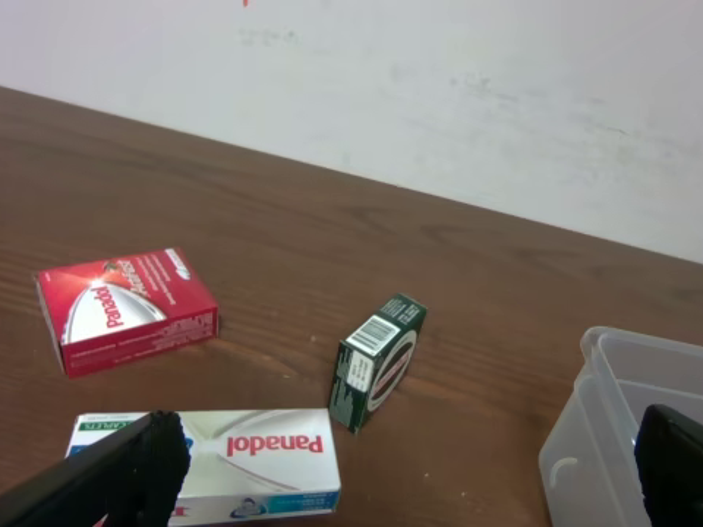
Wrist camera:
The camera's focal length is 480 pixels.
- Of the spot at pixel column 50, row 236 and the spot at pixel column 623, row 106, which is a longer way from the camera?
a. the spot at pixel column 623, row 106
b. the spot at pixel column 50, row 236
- a. the spot at pixel column 623, row 106
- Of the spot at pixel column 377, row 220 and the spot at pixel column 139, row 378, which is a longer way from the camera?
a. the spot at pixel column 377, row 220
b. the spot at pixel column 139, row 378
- a. the spot at pixel column 377, row 220
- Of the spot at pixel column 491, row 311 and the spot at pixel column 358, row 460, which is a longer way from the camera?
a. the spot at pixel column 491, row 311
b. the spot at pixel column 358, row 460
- a. the spot at pixel column 491, row 311
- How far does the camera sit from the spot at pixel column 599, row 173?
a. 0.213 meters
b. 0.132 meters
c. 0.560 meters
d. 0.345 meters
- c. 0.560 meters
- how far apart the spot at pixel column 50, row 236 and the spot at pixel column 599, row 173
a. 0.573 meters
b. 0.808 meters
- a. 0.573 meters
